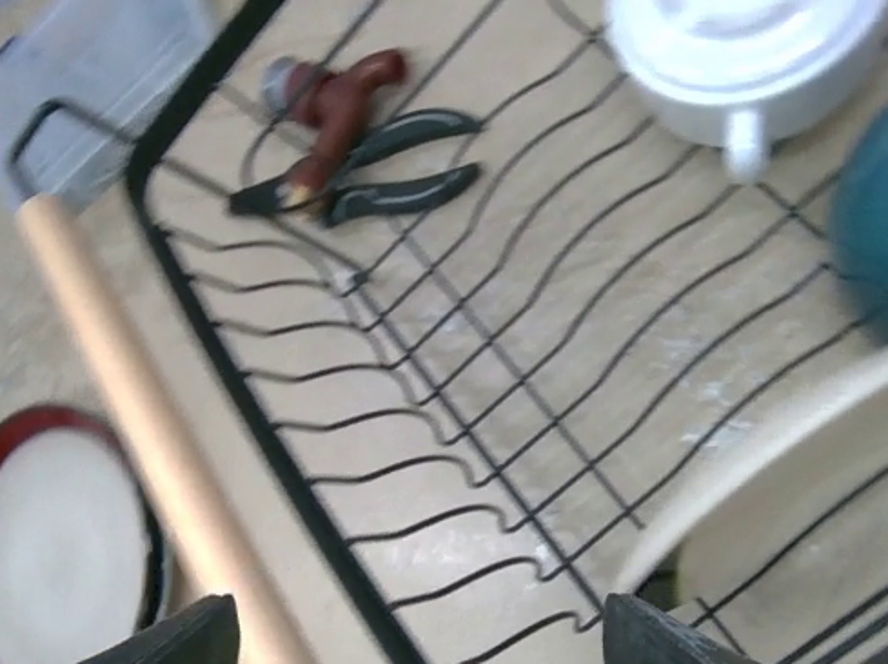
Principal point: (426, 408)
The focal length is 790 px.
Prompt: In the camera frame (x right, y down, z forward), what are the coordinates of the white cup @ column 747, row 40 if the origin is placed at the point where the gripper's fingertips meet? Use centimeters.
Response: (12.2, -17.4, 14.6)

